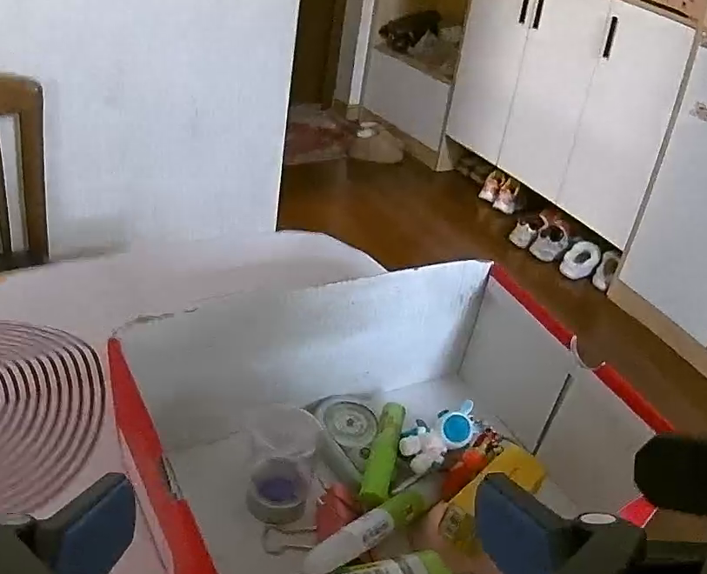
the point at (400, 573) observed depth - 0.317 m.
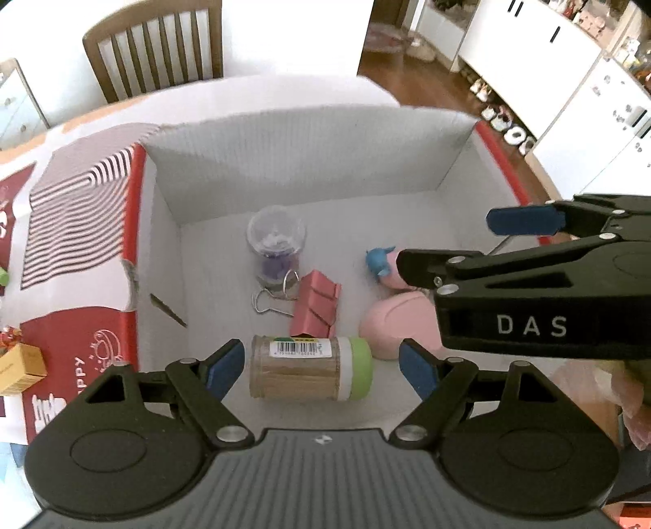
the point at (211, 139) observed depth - 0.193 m.
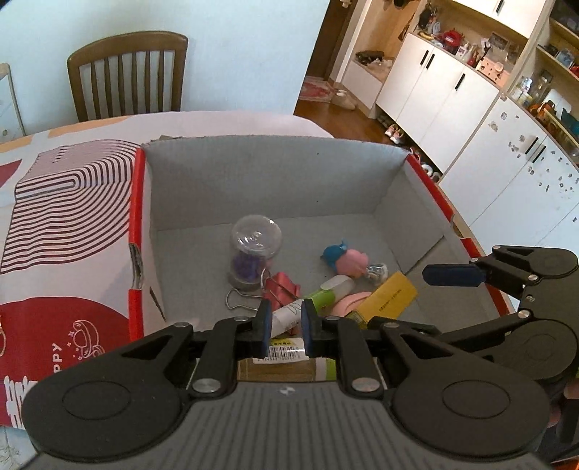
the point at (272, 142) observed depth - 0.227 m.
